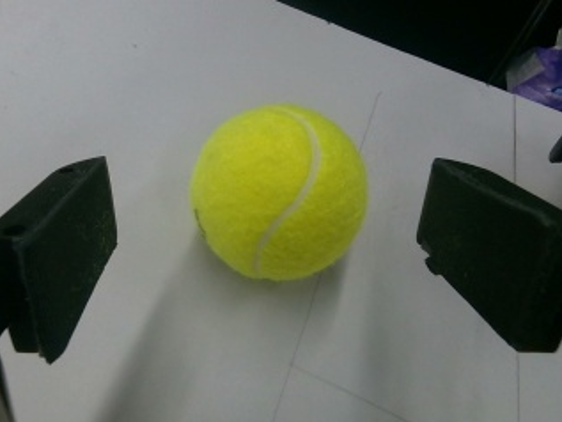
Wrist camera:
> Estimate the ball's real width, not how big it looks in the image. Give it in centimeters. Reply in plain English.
6.1 cm or so.
